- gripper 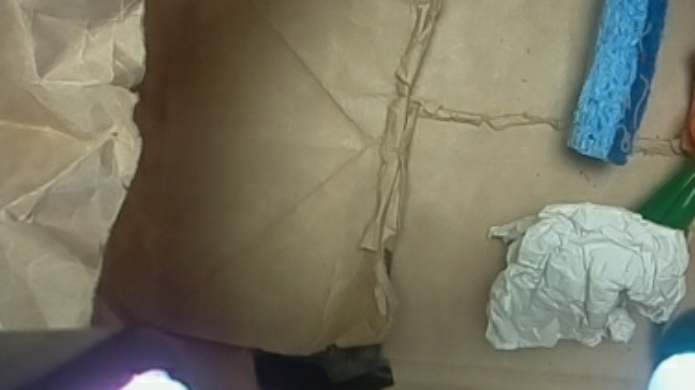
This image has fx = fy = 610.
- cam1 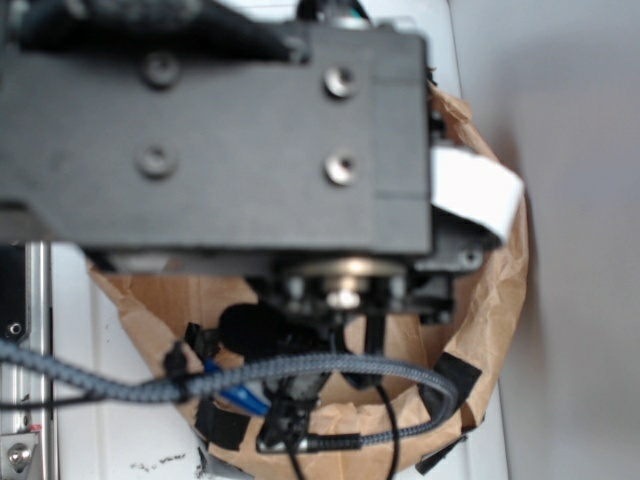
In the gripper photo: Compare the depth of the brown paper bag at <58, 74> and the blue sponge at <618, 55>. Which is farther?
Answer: blue sponge
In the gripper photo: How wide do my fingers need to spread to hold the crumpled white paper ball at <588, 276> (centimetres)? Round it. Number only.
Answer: 6
